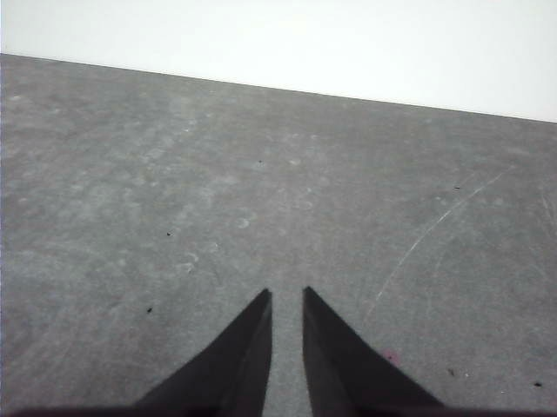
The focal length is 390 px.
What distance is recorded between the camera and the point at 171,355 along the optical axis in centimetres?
23.4

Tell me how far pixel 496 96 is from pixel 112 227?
2.083ft

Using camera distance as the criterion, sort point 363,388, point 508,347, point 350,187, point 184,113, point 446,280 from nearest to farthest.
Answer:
point 363,388, point 508,347, point 446,280, point 350,187, point 184,113

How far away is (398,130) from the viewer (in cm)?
58.2

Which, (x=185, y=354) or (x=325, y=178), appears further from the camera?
(x=325, y=178)

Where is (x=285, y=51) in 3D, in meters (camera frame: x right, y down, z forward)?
(-0.001, -0.263, 0.663)

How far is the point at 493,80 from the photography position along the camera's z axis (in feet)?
2.133

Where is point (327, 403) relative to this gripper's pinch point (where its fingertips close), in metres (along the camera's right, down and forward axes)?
(0.008, 0.013, -0.038)

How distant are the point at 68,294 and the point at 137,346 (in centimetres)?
6.7

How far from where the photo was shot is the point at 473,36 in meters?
0.616

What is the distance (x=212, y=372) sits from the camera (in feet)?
0.251

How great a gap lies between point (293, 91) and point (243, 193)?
361 millimetres

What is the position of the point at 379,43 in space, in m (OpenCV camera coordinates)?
(0.153, -0.266, 0.639)

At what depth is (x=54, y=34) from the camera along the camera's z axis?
27.31 inches

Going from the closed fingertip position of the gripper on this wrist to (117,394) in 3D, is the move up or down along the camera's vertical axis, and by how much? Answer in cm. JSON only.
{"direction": "down", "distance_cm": 7.1}

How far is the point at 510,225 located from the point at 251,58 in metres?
0.485

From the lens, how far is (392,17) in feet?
2.021

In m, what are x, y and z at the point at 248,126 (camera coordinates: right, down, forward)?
(-0.051, -0.112, 0.542)

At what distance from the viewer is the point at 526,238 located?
0.375 meters

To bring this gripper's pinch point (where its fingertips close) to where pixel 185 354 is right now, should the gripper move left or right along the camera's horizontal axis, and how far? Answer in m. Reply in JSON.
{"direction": "left", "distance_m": 0.061}

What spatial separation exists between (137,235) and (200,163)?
140mm

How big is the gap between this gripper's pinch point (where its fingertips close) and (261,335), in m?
0.028

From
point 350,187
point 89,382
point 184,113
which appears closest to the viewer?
point 89,382

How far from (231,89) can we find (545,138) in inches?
20.03

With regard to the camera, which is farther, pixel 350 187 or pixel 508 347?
pixel 350 187

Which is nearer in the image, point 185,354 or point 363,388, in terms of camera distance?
point 363,388

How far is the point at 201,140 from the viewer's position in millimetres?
492
